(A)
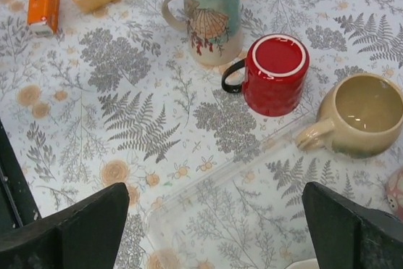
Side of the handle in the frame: right.
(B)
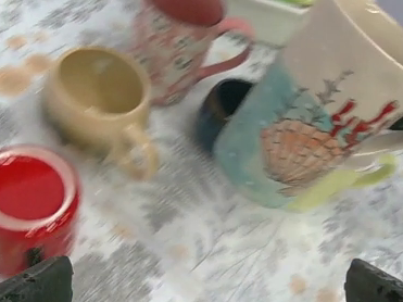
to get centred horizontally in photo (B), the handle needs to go right.
